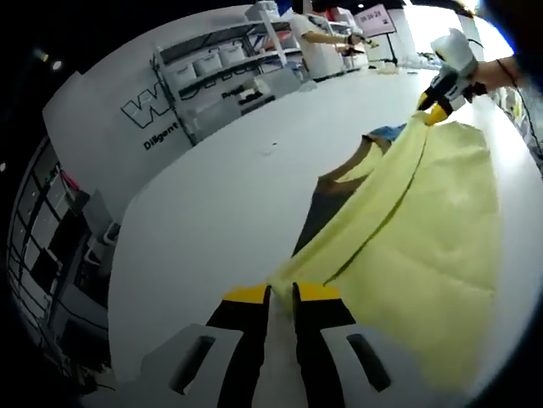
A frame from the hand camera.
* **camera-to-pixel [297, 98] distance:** 75.1 cm.
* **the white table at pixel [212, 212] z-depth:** 26.2 cm.
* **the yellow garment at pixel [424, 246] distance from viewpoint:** 10.4 cm.
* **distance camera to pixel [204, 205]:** 29.0 cm.
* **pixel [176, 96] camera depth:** 137.4 cm.
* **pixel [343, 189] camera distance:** 18.4 cm.
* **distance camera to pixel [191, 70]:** 140.4 cm.
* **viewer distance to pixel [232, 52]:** 154.6 cm.
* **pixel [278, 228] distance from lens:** 18.8 cm.
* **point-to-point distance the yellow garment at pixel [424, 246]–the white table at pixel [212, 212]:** 26.8 cm.
